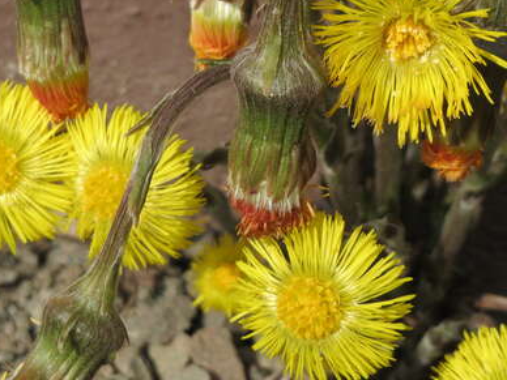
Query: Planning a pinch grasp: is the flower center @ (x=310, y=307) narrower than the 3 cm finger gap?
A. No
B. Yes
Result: B
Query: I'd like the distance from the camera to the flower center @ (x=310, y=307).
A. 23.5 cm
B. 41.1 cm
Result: A
